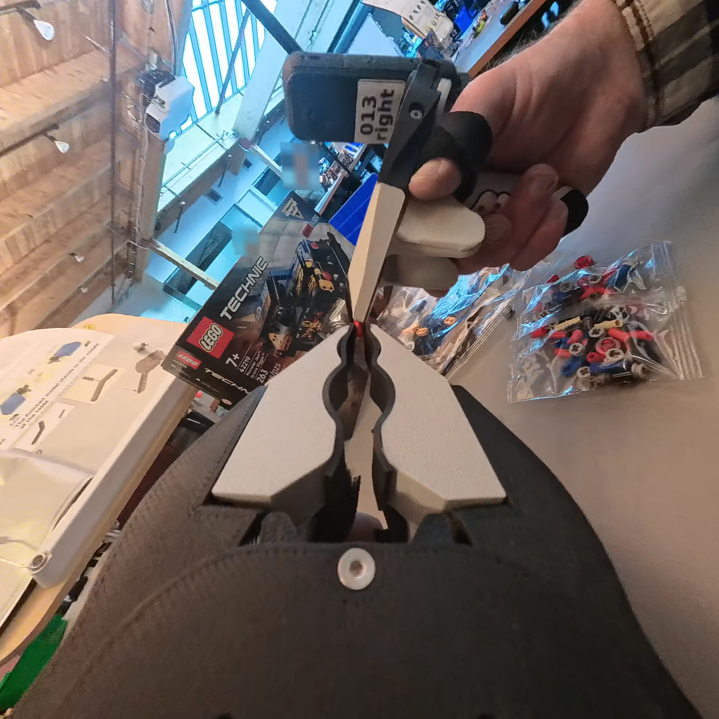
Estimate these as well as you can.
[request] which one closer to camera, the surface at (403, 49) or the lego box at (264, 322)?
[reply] Going with the lego box at (264, 322).
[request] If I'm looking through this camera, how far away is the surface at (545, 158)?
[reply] It's roughly 17.2 cm from the lens.
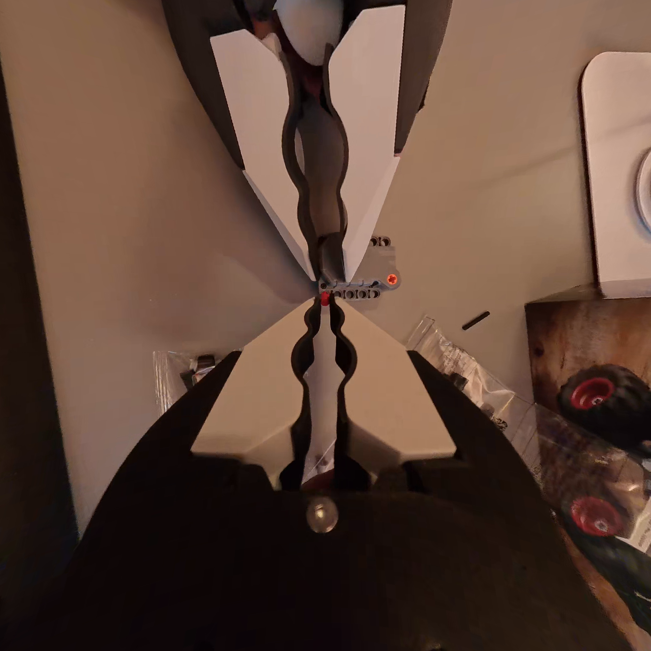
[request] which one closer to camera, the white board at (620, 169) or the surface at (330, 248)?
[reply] Going with the surface at (330, 248).
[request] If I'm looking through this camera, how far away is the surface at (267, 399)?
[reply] It's roughly 7.6 cm from the lens.
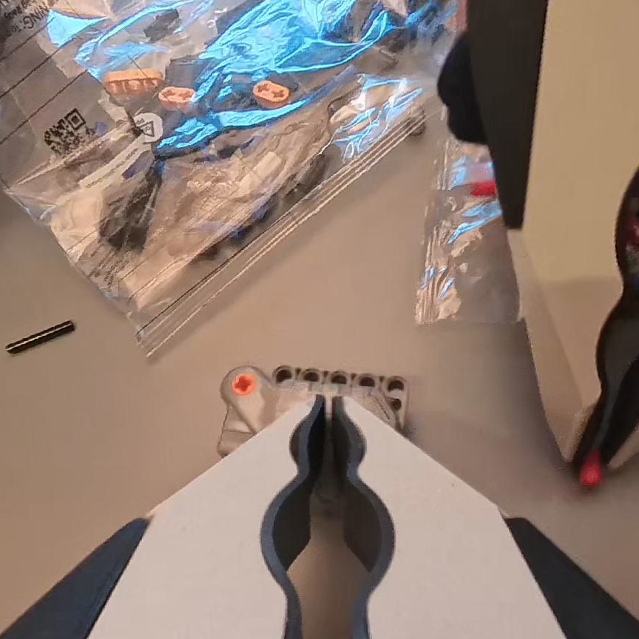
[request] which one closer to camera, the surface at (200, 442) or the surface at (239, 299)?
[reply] Going with the surface at (200, 442).
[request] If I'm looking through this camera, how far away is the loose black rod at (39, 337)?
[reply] It's roughly 20.9 cm from the lens.
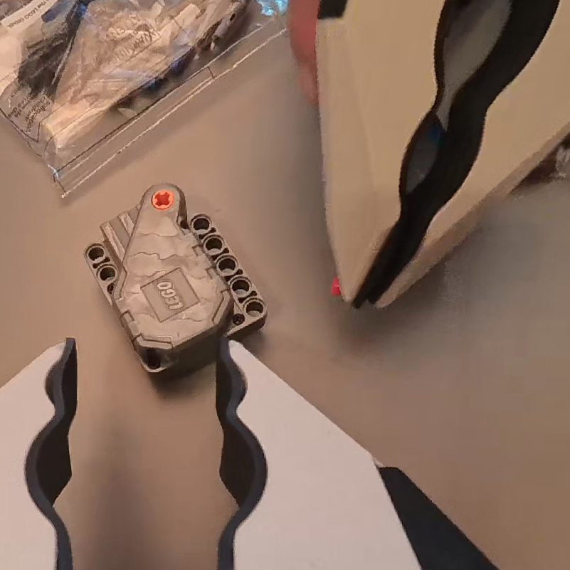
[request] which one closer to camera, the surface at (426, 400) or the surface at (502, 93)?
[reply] Going with the surface at (502, 93).
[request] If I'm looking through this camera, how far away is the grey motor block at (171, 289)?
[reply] It's roughly 16.0 cm from the lens.
